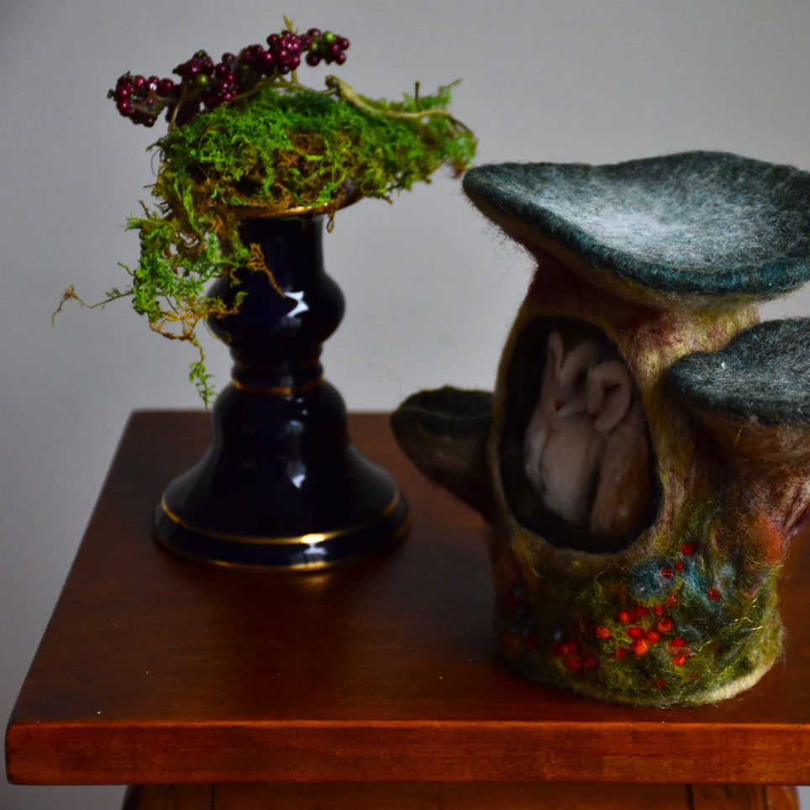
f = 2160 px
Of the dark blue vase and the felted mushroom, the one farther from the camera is the dark blue vase.
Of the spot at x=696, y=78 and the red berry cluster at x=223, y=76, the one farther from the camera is the spot at x=696, y=78.
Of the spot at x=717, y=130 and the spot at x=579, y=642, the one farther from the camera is the spot at x=717, y=130.
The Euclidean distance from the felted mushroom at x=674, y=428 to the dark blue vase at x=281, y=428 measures 24.0cm.
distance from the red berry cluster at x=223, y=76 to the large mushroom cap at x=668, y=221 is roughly 20.6cm
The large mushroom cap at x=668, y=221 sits 91.1cm from the camera.
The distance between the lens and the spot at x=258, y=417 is 102.0cm.
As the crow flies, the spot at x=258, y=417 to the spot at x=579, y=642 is 22.0cm.
